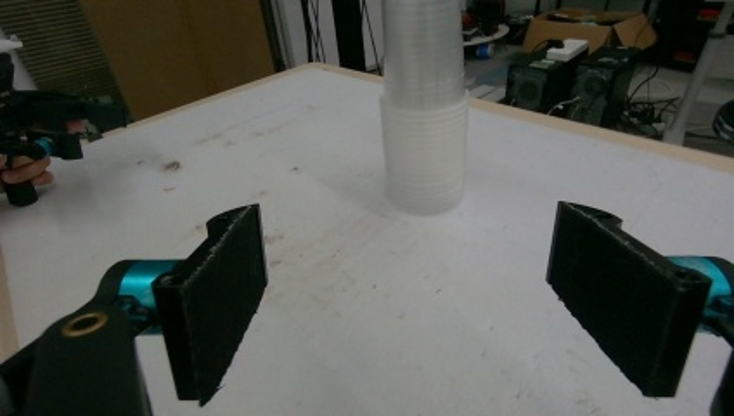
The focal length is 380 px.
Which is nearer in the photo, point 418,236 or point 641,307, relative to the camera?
point 641,307

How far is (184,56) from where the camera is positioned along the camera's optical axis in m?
1.769

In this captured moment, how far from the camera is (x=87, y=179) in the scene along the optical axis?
1.436 ft

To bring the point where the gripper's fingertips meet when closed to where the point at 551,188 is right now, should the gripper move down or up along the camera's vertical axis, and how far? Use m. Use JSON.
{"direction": "up", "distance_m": 0.024}

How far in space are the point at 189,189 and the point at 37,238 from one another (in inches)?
5.49

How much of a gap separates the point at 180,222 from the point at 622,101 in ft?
6.214

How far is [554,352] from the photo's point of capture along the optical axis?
213 millimetres

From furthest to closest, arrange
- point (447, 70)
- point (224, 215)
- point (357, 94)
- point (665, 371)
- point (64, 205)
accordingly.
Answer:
point (357, 94), point (64, 205), point (447, 70), point (224, 215), point (665, 371)

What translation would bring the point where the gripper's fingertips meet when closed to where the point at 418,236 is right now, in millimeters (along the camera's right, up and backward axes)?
(32, -17, -190)

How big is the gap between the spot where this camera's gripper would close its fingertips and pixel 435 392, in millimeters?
131

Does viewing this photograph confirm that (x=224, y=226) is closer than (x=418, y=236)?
Yes

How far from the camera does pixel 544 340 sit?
0.219m

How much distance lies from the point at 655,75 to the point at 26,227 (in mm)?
2841

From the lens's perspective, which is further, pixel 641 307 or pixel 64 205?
pixel 64 205

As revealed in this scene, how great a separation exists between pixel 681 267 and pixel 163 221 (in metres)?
0.381

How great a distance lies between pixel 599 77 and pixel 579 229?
1698mm

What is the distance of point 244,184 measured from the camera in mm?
395

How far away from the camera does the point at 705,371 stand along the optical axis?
0.642ft

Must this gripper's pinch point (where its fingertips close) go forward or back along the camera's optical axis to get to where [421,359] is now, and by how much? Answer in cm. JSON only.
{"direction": "forward", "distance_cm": 10.5}

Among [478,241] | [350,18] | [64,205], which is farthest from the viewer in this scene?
[350,18]

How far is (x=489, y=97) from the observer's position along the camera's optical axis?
1.803 meters

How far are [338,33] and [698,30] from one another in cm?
205.1

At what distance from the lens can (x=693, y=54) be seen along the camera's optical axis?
211.8cm

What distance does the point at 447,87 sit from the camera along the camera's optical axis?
0.866ft

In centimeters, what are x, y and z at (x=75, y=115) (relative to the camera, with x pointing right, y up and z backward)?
(-30.3, 9.6, -38.8)

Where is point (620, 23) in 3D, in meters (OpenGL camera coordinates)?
(1.416, 1.025, -2.081)

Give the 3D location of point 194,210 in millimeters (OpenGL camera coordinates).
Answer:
(-167, -3, -364)
